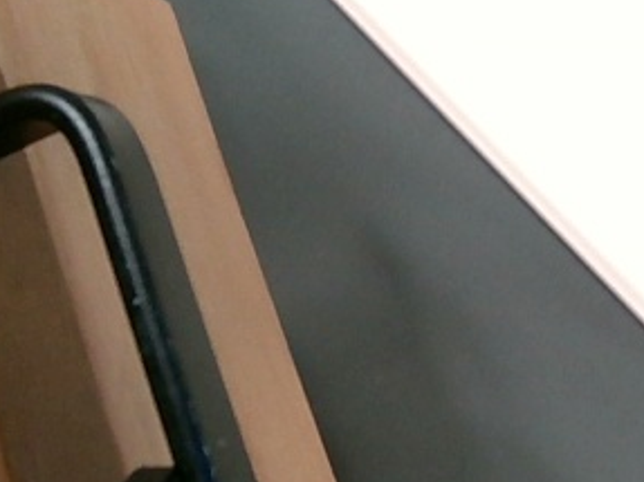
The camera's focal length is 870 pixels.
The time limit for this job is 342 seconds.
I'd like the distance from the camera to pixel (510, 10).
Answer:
Maybe 40.0 centimetres.
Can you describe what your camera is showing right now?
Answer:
I see a close, tilted view of a bent black bar over a light brown wood-like surface, next to a dark grey surface and a bright white area.
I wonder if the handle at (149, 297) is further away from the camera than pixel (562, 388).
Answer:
No.
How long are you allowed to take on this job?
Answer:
I am allowed to take 342 seconds.
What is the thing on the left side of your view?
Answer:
It is a bent, glossy black bar that looks like a handle.
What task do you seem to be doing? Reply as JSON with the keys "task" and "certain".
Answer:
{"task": "unclear; no action is visible in this single close-up view", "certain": false}
